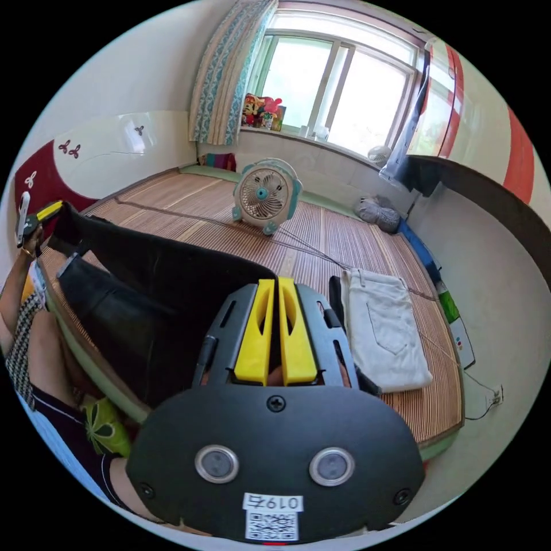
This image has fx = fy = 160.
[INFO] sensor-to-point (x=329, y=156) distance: 125.5 centimetres
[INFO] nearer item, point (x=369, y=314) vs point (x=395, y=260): point (x=369, y=314)
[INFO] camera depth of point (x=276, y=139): 124.3 centimetres
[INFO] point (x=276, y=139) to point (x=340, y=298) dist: 163.2 centimetres
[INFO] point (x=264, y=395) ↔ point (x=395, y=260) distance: 117.8 centimetres
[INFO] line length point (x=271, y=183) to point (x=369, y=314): 67.2 centimetres
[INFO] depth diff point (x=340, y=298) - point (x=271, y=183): -15.2 centimetres
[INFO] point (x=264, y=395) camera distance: 4.7 centimetres
